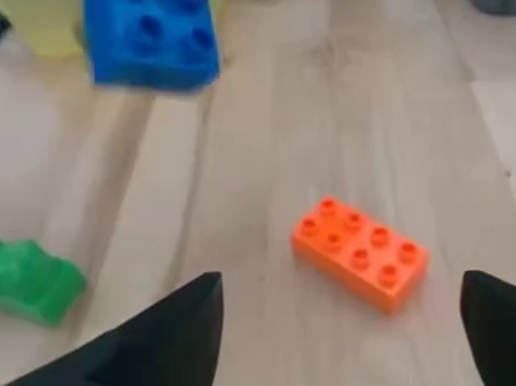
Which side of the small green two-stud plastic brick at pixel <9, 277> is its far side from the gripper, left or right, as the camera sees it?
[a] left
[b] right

[a]

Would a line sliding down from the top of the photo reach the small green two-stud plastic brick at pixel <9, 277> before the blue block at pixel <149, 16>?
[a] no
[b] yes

[a]

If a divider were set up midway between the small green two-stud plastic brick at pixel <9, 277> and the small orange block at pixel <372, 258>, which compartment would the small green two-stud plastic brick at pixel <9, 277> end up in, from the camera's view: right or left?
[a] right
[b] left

[b]

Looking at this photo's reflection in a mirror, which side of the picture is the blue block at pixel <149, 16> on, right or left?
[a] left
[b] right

[b]

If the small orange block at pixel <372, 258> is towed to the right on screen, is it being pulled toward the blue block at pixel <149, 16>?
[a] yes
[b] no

[b]

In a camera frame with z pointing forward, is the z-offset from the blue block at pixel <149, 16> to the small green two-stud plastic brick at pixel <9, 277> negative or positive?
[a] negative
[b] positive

[b]

